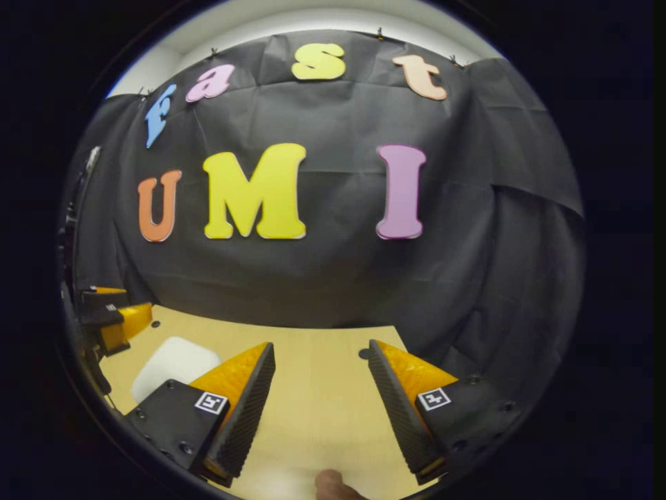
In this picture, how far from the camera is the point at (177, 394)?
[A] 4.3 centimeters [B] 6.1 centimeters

[B]

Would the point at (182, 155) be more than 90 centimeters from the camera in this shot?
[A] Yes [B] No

[B]

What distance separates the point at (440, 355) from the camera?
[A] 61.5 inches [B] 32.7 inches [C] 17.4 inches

[B]

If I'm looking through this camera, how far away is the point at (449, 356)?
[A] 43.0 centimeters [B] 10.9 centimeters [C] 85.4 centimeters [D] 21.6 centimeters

[C]

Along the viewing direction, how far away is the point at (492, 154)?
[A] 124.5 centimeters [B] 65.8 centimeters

[B]

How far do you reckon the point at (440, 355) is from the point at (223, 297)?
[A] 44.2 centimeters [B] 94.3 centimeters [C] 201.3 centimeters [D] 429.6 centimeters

[B]

